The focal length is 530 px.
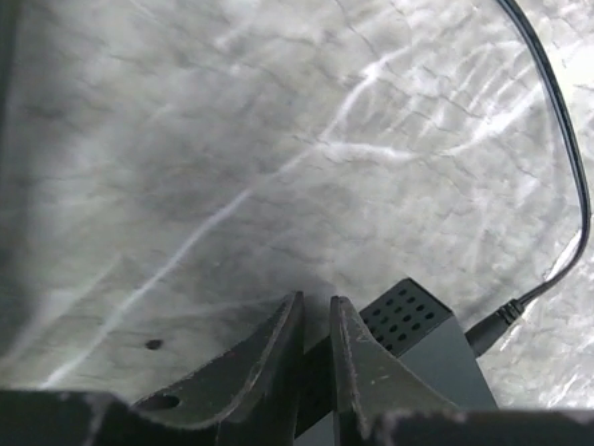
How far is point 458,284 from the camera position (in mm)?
173

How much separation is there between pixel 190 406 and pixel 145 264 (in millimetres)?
66

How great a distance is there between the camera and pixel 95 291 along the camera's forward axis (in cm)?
13.0

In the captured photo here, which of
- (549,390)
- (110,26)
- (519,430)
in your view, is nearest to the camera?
(519,430)

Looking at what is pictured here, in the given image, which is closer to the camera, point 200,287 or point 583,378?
point 200,287

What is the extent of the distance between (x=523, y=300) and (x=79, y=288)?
14.8 cm

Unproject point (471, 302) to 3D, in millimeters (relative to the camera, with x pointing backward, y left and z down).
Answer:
(-178, -61, 27)

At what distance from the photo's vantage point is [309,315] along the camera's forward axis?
15.5 centimetres

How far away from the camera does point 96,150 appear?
0.392 feet

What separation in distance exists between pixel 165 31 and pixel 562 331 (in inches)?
7.17

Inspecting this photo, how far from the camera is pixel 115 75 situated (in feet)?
0.38

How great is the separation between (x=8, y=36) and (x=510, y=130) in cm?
13.2

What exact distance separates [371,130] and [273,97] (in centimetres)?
2.9

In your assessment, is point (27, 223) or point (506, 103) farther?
point (506, 103)

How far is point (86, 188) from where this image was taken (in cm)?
12.1

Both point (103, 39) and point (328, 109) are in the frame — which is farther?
point (328, 109)

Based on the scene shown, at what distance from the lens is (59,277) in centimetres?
12.6

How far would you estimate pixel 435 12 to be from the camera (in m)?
0.14

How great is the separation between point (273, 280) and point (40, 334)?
0.193ft

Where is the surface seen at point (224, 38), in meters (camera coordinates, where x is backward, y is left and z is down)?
(-0.121, 0.016, -0.042)

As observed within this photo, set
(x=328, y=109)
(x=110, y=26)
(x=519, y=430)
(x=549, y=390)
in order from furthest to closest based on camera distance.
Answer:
(x=549, y=390) > (x=328, y=109) > (x=110, y=26) > (x=519, y=430)

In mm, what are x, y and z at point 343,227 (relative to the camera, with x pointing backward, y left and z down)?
(-149, -13, 1)

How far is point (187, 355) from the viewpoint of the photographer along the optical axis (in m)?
0.14
